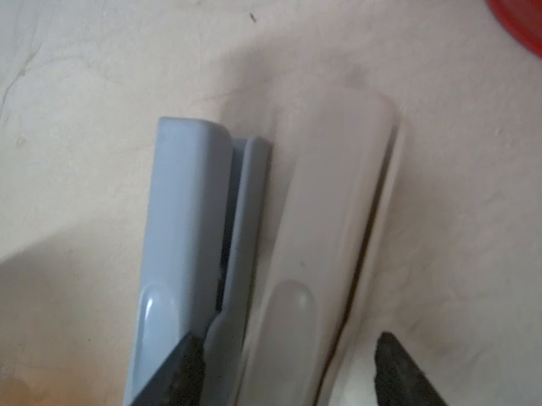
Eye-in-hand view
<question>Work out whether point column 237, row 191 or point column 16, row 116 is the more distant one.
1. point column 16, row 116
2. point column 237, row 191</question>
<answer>1</answer>
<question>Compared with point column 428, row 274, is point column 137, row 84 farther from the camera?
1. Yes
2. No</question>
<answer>1</answer>
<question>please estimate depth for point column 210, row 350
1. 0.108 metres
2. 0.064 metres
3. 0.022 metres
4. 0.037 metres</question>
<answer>1</answer>
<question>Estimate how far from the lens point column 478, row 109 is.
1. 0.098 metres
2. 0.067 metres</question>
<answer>1</answer>
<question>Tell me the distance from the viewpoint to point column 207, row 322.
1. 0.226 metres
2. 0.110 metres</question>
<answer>2</answer>
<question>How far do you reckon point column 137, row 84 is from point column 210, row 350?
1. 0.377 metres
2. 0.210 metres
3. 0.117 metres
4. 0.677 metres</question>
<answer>3</answer>
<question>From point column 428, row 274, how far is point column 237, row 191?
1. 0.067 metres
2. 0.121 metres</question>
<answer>1</answer>
